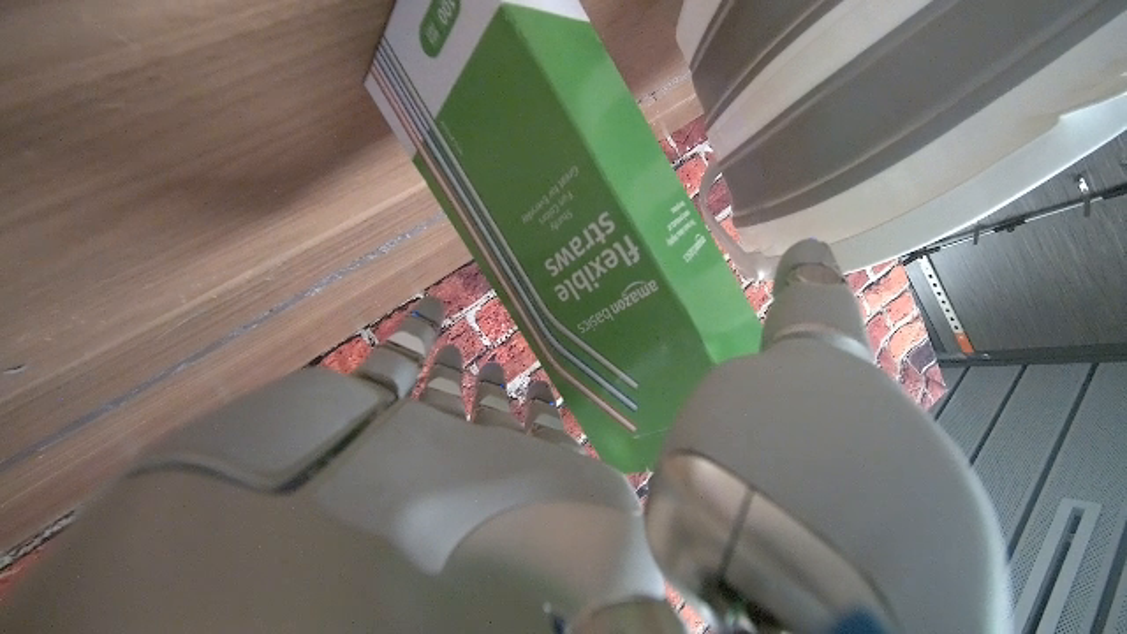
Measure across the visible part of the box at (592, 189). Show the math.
Real span: about 8.7 cm
Endpoints: (478, 263), (659, 147)
Span in pixels = sqrt((659 - 478)^2 + (263 - 147)^2) = 215 px
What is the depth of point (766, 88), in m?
0.24
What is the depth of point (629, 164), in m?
0.14
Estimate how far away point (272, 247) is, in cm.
23.4
